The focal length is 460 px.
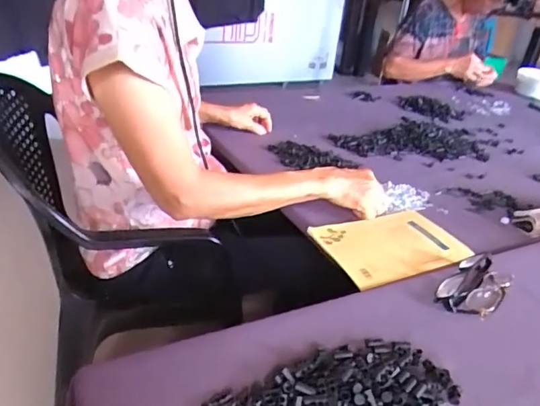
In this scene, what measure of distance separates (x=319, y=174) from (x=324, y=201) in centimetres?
5.2

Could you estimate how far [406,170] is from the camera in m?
0.983

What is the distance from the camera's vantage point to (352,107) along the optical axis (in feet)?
4.717

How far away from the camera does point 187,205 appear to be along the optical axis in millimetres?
615

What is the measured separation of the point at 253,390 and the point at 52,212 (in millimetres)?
383

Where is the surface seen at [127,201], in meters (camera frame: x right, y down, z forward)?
(-0.226, -0.003, 0.733)

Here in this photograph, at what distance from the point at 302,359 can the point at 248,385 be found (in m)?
0.057

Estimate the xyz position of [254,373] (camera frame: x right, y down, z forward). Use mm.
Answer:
(-14, 162, 438)

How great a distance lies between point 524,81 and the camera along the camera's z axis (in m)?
1.777

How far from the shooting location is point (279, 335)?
479 millimetres

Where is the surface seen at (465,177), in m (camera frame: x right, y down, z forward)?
(0.422, -0.056, 0.993)

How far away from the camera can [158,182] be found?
0.598m

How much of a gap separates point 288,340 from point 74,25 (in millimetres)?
448

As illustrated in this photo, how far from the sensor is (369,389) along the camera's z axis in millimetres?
405

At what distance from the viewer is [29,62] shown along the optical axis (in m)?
2.555

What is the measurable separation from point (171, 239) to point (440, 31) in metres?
1.535

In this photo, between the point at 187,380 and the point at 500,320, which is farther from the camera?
the point at 500,320

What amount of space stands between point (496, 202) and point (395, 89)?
3.236ft

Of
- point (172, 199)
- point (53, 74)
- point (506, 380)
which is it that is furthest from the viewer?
point (53, 74)

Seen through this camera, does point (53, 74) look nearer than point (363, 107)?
Yes

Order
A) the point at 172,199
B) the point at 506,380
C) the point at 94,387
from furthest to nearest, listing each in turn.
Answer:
the point at 172,199, the point at 506,380, the point at 94,387

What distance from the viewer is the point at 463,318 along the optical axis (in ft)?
1.772

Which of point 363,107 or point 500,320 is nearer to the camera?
point 500,320
